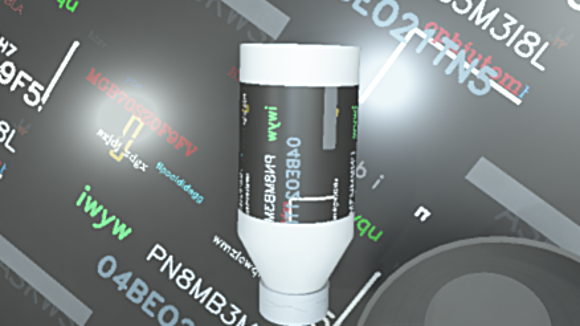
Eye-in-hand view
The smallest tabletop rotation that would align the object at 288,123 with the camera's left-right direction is 89°.
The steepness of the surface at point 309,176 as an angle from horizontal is 22°.
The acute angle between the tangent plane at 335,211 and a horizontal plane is 51°.
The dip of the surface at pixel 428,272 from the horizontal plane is 54°.
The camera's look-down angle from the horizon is 73°.
